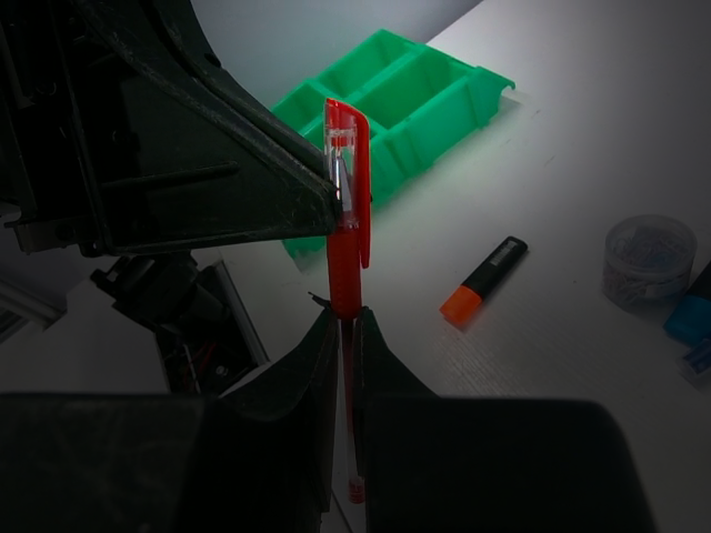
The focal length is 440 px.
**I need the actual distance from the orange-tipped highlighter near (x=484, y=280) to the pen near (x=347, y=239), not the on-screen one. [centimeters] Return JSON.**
{"result_cm": 30.1}

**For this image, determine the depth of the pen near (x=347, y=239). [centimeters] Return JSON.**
{"result_cm": 13.3}

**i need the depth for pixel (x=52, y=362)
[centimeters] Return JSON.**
{"result_cm": 64.1}

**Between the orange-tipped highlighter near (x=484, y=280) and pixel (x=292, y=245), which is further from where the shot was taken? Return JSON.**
{"result": "pixel (x=292, y=245)"}

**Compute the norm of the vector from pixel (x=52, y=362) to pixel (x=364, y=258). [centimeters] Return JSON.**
{"result_cm": 70.0}

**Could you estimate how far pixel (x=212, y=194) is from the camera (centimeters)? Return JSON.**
{"result_cm": 14.0}

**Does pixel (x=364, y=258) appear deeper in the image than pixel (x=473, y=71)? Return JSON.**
{"result": false}

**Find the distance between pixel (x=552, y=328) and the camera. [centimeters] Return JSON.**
{"result_cm": 37.1}

